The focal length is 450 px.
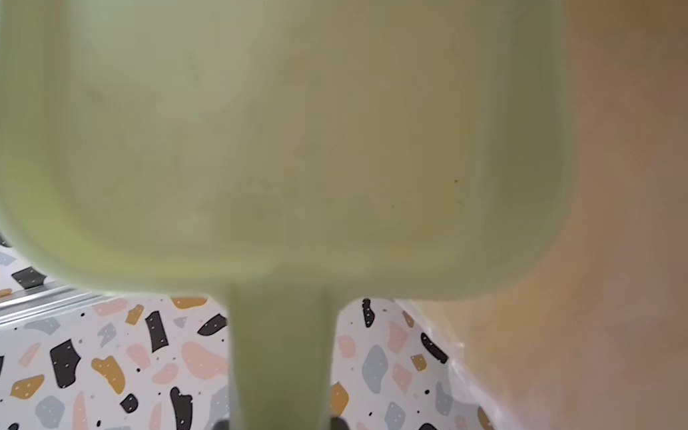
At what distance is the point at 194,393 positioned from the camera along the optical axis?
0.595 metres

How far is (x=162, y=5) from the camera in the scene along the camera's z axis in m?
0.102

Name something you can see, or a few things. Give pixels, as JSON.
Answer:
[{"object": "pale green dustpan", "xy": [267, 49]}]

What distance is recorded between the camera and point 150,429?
0.560m

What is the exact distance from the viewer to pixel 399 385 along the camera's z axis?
0.661 metres

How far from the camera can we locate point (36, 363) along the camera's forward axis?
55.9 centimetres

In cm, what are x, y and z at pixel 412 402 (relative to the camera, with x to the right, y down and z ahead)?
(8.6, 23.9, 65.1)

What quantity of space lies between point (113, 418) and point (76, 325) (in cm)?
13.5

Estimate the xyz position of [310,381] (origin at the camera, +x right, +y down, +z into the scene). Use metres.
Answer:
(-0.007, 0.028, 0.082)

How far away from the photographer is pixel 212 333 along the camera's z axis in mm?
639

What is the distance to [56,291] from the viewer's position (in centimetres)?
58.6

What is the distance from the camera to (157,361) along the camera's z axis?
601 millimetres
